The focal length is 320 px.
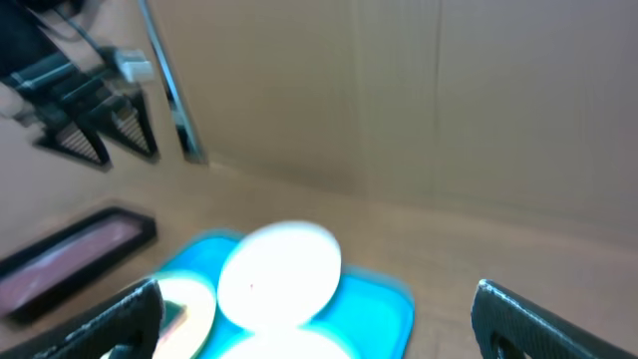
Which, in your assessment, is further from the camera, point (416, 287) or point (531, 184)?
point (531, 184)

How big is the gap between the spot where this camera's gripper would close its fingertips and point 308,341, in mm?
336

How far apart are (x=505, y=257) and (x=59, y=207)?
1020 millimetres

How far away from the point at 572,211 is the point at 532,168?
0.097 m

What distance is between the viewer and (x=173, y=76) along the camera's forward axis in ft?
3.005

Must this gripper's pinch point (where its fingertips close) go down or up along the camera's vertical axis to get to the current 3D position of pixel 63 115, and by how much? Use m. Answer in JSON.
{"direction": "up", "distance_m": 0.095}

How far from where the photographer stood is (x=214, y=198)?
2.648 ft

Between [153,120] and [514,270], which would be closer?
[514,270]

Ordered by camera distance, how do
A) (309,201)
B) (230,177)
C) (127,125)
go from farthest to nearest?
(230,177) > (309,201) > (127,125)

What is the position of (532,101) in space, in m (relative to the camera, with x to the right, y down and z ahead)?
(0.328, -0.117, 0.486)

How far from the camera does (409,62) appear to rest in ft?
1.817

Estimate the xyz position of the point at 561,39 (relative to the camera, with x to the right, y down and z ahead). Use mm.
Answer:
(333, -188, 434)

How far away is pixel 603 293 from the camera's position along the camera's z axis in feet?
1.387

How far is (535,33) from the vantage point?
0.445 meters

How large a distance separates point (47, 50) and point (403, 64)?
19.14 inches

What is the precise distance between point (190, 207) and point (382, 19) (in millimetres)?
584

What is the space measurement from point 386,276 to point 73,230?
2.196 feet

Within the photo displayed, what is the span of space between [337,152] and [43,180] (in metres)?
0.733

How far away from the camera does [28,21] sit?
0.289m

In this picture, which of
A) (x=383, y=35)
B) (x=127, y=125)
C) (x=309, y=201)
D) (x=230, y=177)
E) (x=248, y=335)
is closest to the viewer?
(x=127, y=125)

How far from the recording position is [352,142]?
693 millimetres

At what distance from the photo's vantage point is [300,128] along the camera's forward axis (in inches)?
29.60

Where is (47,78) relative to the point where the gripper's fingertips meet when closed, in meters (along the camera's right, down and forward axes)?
(-0.250, -0.128, 0.203)

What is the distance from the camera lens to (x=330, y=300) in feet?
1.526

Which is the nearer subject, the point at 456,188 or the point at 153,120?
the point at 456,188

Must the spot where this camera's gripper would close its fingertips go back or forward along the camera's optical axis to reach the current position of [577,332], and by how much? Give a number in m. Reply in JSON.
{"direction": "back", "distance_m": 0.032}

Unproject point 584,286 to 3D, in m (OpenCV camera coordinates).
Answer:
(0.366, 0.148, 0.436)
